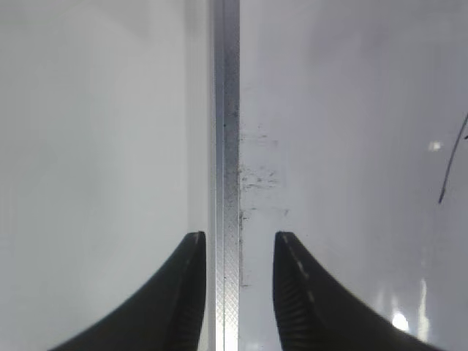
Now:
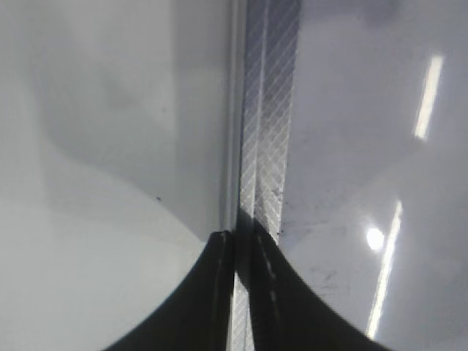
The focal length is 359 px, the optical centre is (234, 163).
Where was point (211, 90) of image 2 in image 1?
[202, 62]
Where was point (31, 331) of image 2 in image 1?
[93, 208]
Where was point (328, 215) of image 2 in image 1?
[277, 142]
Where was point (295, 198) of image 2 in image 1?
[254, 129]
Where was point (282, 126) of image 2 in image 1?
[242, 81]
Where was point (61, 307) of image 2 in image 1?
[113, 192]
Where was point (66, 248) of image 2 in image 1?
[119, 152]
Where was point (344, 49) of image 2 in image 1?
[273, 40]
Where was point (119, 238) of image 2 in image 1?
[149, 149]
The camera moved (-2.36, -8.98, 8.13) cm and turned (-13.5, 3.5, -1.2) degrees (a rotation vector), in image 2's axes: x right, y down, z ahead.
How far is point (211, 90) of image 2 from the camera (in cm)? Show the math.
In image 1: (202, 62)
Lens distortion: small
With the camera's turn undone = (202, 62) rotated by (13.5, -3.5, 1.2) degrees = (178, -40)
Shift in y = -40 - 90 = -130 px
Pixels from centre = -40 - 163 = -203 px
Depth = (focal length × move down - pixels from centre × move ahead) / shift = (359 × (-8.98) - (-203) × 8.13) / (-130) = (-3223.82 - (-1650.39)) / (-130) = -1573.43 / (-130) = 12.1 cm
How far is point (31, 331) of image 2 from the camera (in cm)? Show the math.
In image 1: (93, 208)
Lens distortion: small
With the camera's turn undone = (93, 208) rotated by (13.5, -3.5, 1.2) degrees = (67, 120)
Shift in y = 120 - 331 = -211 px
Pixels from centre = 120 - 163 = -43 px
Depth = (focal length × move down - pixels from centre × move ahead) / shift = (359 × (-8.98) - (-43) × 8.13) / (-211) = (-3223.82 - (-349.59)) / (-211) = -2874.23 / (-211) = 13.6 cm
